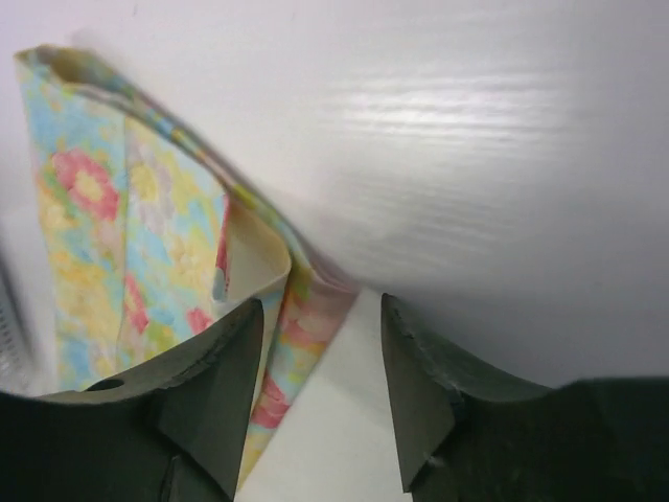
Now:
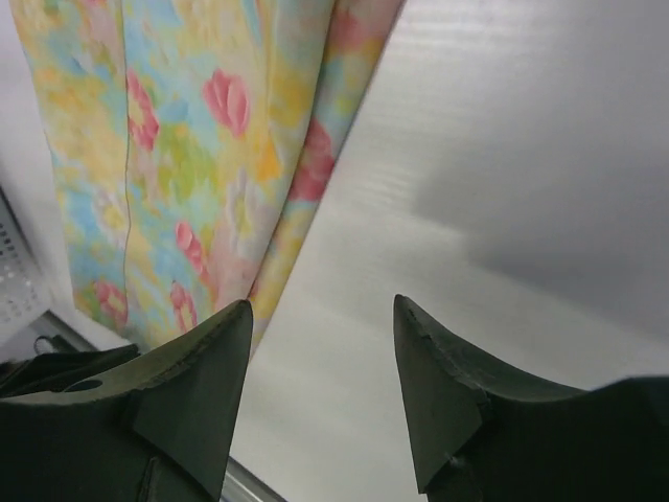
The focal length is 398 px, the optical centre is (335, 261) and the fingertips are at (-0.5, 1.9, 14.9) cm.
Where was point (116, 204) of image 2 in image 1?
[107, 358]
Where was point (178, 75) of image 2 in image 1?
[166, 294]
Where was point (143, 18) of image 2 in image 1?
[142, 247]
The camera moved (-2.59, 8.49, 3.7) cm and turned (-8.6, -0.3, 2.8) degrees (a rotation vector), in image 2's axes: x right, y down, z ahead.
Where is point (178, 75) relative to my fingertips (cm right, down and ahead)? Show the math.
In image 1: (166, 294)
Lens distortion: small
With the camera's turn undone = (166, 294) rotated by (8.6, 0.3, -2.8) degrees = (169, 242)
Parallax in y = 242 - 75 = 167 px
Pixels from centre = 242 - 261 = -19 px
Depth = (focal length × move down - pixels from centre × move ahead) / parallax = (398 × 8.49 - (-19) × 3.7) / 167 = (3379.02 - (-70.3)) / 167 = 3449.32 / 167 = 20.7 cm
Right of the camera ≈ -8.4 cm
Down from the camera ≈ -9.9 cm
From the fingertips = (right, down, depth) - fingertips = (-8.4, -9.9, 20.7) - (-0.5, 1.9, 14.9) = (-7.9, -11.8, 5.8) cm
Would closing now pinch that exact spot? no
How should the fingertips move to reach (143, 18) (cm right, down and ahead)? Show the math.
In image 1: (142, 247)
Lens distortion: small
With the camera's turn undone = (142, 247) rotated by (8.6, 0.3, -2.8) degrees = (140, 196)
Parallax in y = 196 - 18 = 178 px
Pixels from centre = 196 - 261 = -65 px
Depth = (focal length × move down - pixels from centre × move ahead) / parallax = (398 × 8.49 - (-65) × 3.7) / 178 = (3379.02 - (-240.5)) / 178 = 3619.52 / 178 = 20.3 cm
Right of the camera ≈ -10.1 cm
Down from the camera ≈ -12.9 cm
From the fingertips = (right, down, depth) - fingertips = (-10.1, -12.9, 20.3) - (-0.5, 1.9, 14.9) = (-9.6, -14.8, 5.4) cm
Would closing now pinch that exact spot? no
